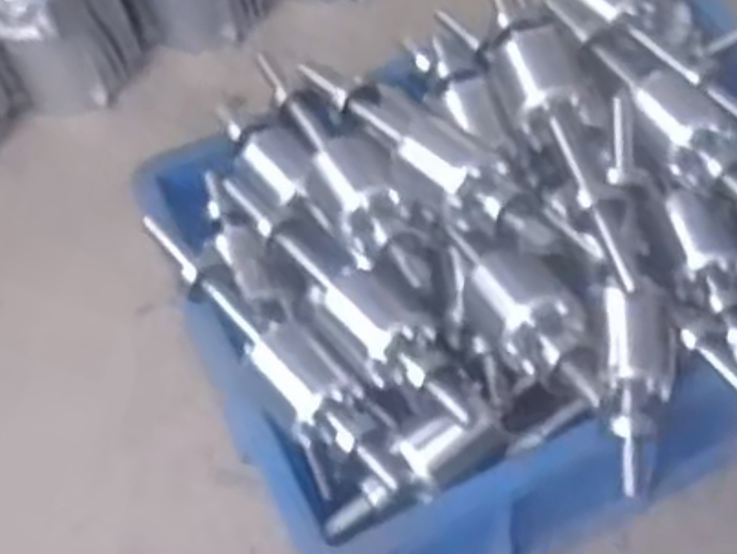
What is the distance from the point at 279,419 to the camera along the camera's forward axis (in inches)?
24.11

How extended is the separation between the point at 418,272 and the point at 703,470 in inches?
9.26

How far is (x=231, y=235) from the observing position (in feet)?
2.246

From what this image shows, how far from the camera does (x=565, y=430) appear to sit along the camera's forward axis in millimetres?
609

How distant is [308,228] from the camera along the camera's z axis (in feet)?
2.168

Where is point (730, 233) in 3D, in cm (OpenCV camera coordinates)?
(19.7, -2.3, 62.3)

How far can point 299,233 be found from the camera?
65.9 centimetres

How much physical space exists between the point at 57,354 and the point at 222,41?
0.975ft

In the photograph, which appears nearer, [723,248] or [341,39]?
[723,248]

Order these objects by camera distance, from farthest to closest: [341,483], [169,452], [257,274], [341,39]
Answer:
[341,39] > [169,452] > [257,274] > [341,483]

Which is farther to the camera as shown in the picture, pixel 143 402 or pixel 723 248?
pixel 143 402

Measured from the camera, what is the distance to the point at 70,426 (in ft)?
2.630

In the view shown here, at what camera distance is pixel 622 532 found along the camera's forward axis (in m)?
0.702

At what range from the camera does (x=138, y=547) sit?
74.4cm

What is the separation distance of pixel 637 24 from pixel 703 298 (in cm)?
20.6

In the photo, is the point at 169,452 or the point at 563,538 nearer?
the point at 563,538

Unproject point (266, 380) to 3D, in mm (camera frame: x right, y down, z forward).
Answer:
(-52, 53, 619)

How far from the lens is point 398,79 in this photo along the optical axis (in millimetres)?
743

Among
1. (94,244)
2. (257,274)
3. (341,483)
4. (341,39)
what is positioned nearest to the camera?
(341,483)

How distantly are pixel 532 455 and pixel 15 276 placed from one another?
44.4cm

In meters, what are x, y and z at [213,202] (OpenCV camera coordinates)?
(-0.091, -0.045, 0.703)

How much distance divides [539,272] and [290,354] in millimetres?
137

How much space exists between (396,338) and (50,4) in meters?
0.421
